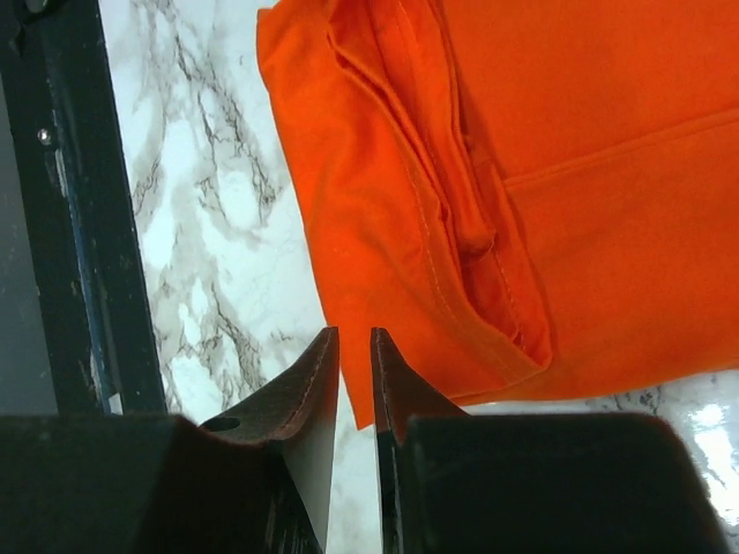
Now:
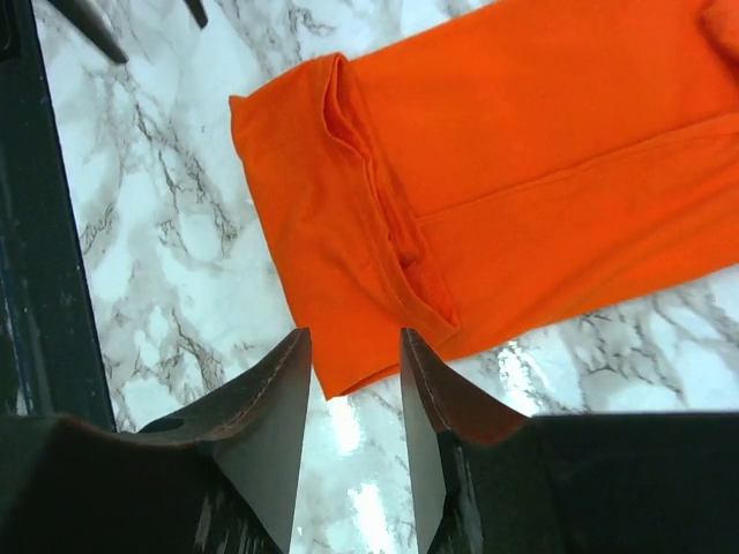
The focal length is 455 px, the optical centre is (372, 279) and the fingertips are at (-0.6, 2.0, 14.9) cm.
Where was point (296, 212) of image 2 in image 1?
[330, 173]
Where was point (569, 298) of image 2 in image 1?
out of view
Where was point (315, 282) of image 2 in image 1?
[351, 271]
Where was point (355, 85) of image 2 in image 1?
out of view
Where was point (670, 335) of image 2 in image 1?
out of view
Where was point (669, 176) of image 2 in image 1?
out of view
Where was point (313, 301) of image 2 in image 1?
[347, 295]
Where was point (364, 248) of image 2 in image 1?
[414, 229]
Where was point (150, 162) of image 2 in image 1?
[190, 107]
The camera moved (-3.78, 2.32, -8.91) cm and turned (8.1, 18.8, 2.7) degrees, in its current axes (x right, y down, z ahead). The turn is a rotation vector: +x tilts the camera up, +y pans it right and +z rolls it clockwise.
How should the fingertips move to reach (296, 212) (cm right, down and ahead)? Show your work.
In image 1: (330, 173)
Lens distortion: small
Corrected for the turn = (330, 173) rotated by (-8.1, -18.8, -2.7) degrees = (168, 239)
Parallax in x = 168 - 296 = -128 px
Pixels from centre = 168 - 372 = -204 px
Depth = (focal length × move right - pixels from centre × move ahead) / parallax = (455 × (-3.78) - (-204) × (-8.91)) / (-128) = (-1719.9 - 1817.64) / (-128) = -3537.54 / (-128) = 27.6 cm
Right of the camera = (x - centre x) × depth / focal length = (296 - 372) × 27.6 / 455 = -4.6 cm
Down from the camera = (y - centre y) × depth / focal length = (212 - 279) × 27.6 / 455 = -4.1 cm
From the fingertips = (right, down, depth) - fingertips = (-4.6, -4.1, 27.6) - (-0.6, 2.0, 14.9) = (-4.0, -6.1, 12.7) cm
Between the fingers? no
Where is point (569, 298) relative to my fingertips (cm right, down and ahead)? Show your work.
In image 1: out of view, so can't triangulate
Depth ≈ 25.7 cm
Right of the camera = (x - centre x) × depth / focal length = (569 - 372) × 25.7 / 455 = 11.1 cm
Down from the camera = (y - centre y) × depth / focal length = (298 - 279) × 25.7 / 455 = 1.1 cm
From the fingertips = (right, down, depth) - fingertips = (11.1, 1.1, 25.7) - (-0.6, 2.0, 14.9) = (11.7, -0.9, 10.8) cm
Between the fingers? no
